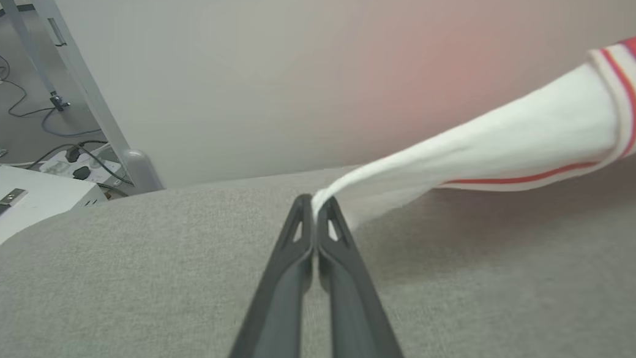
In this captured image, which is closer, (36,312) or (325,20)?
(36,312)

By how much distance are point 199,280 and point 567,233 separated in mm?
262

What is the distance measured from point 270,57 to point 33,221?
0.44 metres

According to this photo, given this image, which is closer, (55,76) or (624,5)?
(624,5)

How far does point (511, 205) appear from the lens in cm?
24.2

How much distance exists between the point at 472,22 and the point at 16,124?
4.094ft

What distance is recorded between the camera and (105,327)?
0.16 m

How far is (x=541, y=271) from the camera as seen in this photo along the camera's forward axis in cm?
19.6

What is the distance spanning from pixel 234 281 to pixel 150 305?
5.1 centimetres

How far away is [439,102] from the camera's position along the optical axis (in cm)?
46.2

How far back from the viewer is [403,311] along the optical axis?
6.81 inches

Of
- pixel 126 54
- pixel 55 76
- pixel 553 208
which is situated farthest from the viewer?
pixel 55 76

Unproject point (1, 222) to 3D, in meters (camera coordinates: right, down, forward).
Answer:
(-0.497, 0.069, 0.425)

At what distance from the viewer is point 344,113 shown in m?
0.46

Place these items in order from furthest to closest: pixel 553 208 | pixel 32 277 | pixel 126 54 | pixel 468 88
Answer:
pixel 468 88 > pixel 126 54 > pixel 553 208 > pixel 32 277

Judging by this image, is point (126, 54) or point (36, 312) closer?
point (36, 312)

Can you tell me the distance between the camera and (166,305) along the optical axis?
173mm

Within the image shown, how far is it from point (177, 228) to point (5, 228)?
0.43m

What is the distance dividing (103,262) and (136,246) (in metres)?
0.02

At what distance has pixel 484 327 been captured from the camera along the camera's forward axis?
167mm

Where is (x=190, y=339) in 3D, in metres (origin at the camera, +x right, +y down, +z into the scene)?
(-0.071, 0.089, 0.159)

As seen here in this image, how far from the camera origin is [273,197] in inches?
9.78

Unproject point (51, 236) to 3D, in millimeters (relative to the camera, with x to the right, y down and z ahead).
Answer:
(-214, 46, 223)
